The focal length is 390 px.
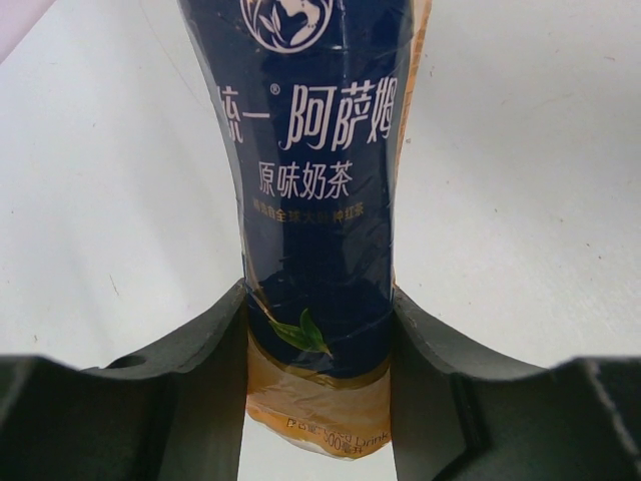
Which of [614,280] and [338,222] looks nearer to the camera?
[338,222]

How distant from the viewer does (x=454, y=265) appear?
29.5cm

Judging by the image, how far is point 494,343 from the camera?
28.0cm

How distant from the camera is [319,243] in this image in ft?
0.309

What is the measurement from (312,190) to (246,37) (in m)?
0.033

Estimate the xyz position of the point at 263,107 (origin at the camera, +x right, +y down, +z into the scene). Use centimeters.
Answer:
(-1.2, -2.8, 8.1)

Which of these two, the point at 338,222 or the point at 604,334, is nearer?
the point at 338,222

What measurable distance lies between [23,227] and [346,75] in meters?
0.561

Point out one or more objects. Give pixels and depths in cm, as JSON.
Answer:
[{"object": "dark bottle", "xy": [310, 150], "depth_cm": 8.4}]

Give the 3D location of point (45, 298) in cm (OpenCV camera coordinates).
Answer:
(-33.0, 6.5, 46.0)

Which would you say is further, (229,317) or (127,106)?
(127,106)

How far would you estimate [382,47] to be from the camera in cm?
7.7

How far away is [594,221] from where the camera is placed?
263mm

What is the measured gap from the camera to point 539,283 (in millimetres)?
272

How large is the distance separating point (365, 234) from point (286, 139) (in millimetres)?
30

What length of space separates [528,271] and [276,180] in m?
0.246

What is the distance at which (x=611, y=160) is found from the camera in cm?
26.3

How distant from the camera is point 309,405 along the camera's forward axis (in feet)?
0.397
